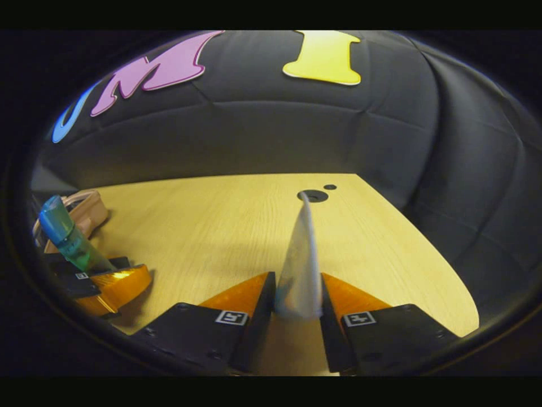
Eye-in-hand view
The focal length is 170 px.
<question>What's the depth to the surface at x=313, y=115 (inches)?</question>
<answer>It's 13.9 inches away.</answer>
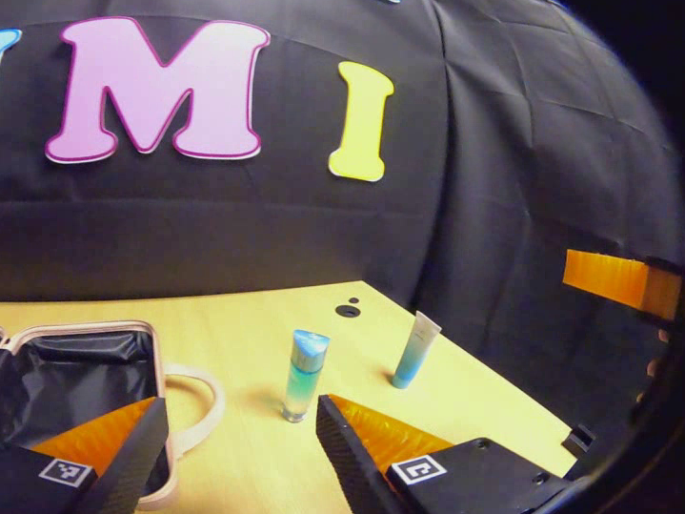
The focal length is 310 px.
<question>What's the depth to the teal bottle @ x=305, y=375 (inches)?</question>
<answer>It's 11.3 inches away.</answer>
